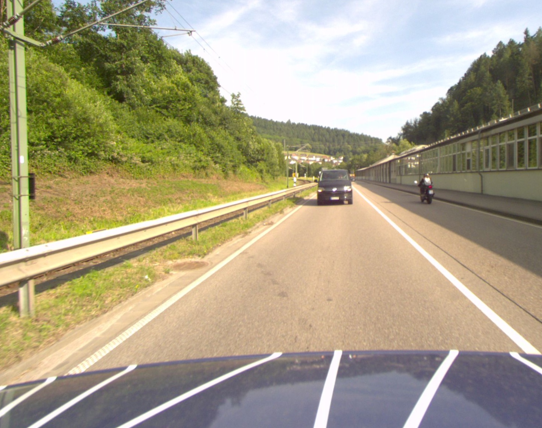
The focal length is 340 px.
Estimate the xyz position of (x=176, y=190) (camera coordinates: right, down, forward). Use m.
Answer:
(-6.53, -1.80, 26.92)

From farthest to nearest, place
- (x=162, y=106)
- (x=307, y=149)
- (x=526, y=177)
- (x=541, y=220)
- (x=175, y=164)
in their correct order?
1. (x=307, y=149)
2. (x=162, y=106)
3. (x=175, y=164)
4. (x=526, y=177)
5. (x=541, y=220)

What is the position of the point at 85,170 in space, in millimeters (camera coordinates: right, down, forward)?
(-10053, -2573, 21626)

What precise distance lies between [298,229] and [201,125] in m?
38.5

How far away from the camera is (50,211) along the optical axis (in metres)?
16.4

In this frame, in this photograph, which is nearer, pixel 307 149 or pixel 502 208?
pixel 502 208

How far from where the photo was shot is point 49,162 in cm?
1950

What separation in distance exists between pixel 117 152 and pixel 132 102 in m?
25.0

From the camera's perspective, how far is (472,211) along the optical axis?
12.8 meters

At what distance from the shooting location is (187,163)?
3443cm

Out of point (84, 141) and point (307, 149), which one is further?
point (307, 149)

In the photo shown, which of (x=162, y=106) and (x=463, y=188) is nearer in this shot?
(x=463, y=188)

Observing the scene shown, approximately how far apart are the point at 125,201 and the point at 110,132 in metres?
4.77

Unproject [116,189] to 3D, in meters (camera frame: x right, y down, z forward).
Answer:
(-8.38, -1.52, 21.56)

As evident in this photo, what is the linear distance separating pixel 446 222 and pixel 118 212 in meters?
15.8

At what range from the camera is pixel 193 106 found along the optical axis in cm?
5096

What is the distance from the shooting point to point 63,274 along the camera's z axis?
4.50 metres

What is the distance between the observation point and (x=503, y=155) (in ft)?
55.5

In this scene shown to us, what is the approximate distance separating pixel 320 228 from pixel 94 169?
15.8m

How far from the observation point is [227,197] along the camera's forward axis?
107 feet

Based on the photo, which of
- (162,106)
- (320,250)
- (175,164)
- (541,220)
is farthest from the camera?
(162,106)

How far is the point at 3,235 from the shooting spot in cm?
1385

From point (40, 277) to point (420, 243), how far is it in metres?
6.78
